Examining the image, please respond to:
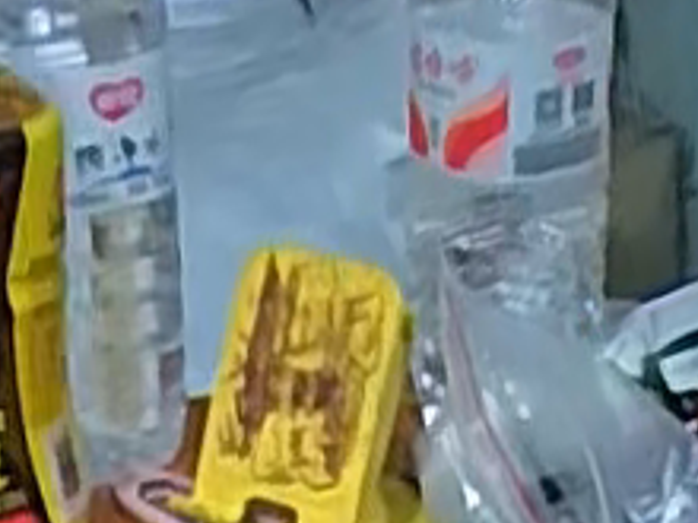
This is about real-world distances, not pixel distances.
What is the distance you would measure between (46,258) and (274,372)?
8.1 cm

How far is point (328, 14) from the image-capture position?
1136 millimetres

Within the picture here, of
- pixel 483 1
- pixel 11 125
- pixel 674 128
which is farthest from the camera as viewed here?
pixel 674 128

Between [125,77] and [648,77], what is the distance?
123.3 centimetres

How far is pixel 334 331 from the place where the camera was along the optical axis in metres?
0.58

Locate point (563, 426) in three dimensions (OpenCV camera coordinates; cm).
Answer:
(6.7, 5.1, 59.0)

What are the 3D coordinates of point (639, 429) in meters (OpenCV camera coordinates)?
(0.093, 0.054, 0.604)

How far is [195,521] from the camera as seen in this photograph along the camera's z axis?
23.74 inches

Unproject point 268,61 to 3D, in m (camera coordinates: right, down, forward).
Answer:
(-0.048, -0.120, 1.154)

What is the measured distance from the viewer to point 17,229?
1.766ft

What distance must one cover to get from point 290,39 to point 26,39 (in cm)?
56.8

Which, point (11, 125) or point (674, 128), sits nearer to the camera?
point (11, 125)

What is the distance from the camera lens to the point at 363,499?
1.927 ft

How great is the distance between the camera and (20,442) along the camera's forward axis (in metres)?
0.56

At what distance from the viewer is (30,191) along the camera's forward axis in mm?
543

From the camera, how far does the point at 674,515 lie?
52.4cm

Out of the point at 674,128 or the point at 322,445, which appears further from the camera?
the point at 674,128

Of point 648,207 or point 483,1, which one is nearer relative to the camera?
point 483,1

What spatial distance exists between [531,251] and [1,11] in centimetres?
19.4

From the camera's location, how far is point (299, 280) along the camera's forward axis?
581mm

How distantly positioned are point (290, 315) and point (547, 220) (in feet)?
0.36

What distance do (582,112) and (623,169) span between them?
3.752 feet

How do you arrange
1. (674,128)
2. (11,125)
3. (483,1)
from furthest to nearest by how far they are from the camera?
(674,128)
(483,1)
(11,125)
